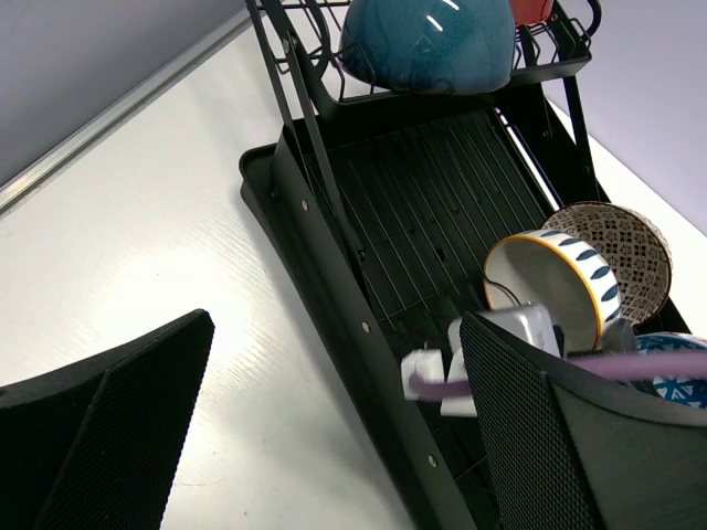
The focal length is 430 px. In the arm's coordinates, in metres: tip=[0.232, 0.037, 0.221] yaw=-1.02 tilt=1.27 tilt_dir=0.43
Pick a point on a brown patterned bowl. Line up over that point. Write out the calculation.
Brown patterned bowl: at (630, 242)
Going straight down, the gripper lands at: (244, 380)
Gap right in the picture ~ 0.277 m
Gap up in the picture ~ 0.109 m
Picture right, in the arm's axes = (cos(yaw), sin(yaw)) = (cos(-1.02), sin(-1.02)) = (0.523, -0.852)
Picture up, in the arm's axes = (-sin(yaw), cos(yaw)) = (0.852, 0.523)
Move = gap right * picture right + gap up * picture up = 0.277 * (0.523, -0.852) + 0.109 * (0.852, 0.523) = (0.238, -0.179) m
Target = tip + move = (0.232, 0.037) + (0.238, -0.179) = (0.470, -0.142) m
Distance to move = sqrt(0.238**2 + (-0.179)**2) = 0.298 m
Already lined up (within 0.02 m)? 0.298 >= 0.02, so no
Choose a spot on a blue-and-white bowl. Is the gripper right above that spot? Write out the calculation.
Blue-and-white bowl: at (554, 269)
Going straight down, the gripper lands at: (244, 380)
Gap right in the picture ~ 0.218 m
Gap up in the picture ~ 0.086 m
Picture right, in the arm's axes = (cos(yaw), sin(yaw)) = (cos(-1.02), sin(-1.02)) = (0.523, -0.852)
Picture up, in the arm's axes = (-sin(yaw), cos(yaw)) = (0.852, 0.523)
Move = gap right * picture right + gap up * picture up = 0.218 * (0.523, -0.852) + 0.086 * (0.852, 0.523) = (0.187, -0.141) m
Target = tip + move = (0.232, 0.037) + (0.187, -0.141) = (0.419, -0.104) m
Distance to move = sqrt(0.187**2 + (-0.141)**2) = 0.234 m
Lined up (within 0.02 m)? 0.234 >= 0.02, so no
